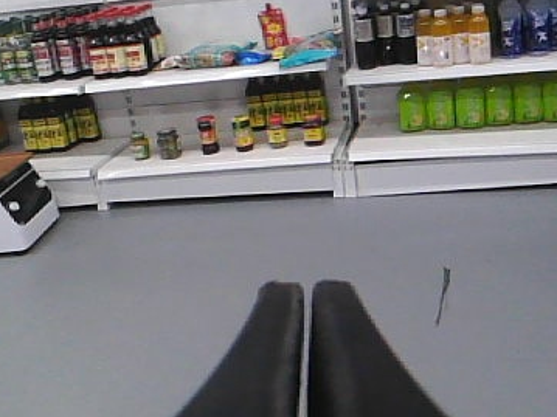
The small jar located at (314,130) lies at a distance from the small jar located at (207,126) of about 0.384 m.
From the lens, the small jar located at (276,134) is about 2.748 m away.
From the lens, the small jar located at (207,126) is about 2.742 m away.
